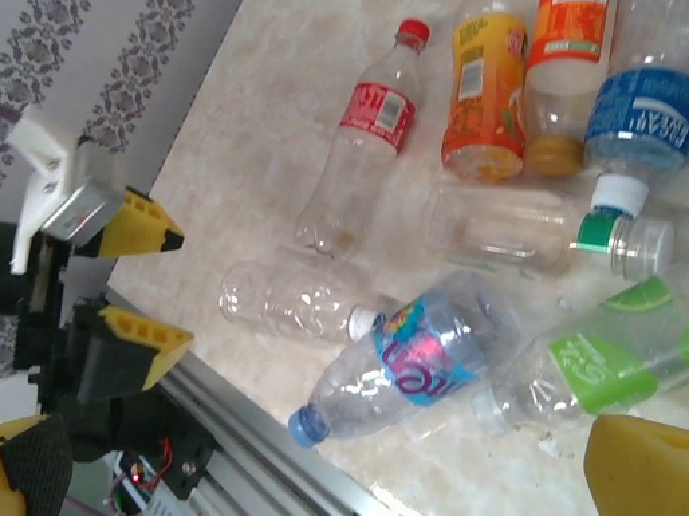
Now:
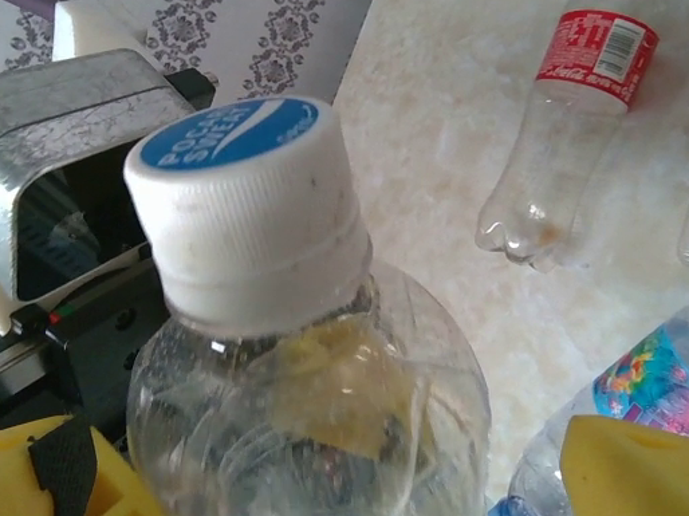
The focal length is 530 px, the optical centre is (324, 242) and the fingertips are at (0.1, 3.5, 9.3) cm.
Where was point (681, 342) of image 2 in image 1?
[429, 304]
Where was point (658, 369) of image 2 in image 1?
[414, 318]
